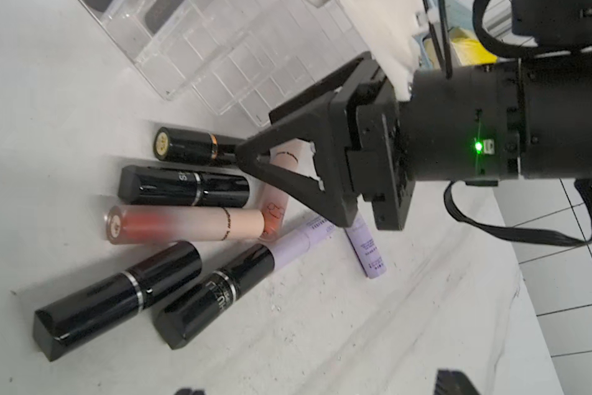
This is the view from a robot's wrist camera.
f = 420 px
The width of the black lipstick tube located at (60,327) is 0.019 meters.
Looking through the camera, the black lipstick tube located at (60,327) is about 0.163 meters away.
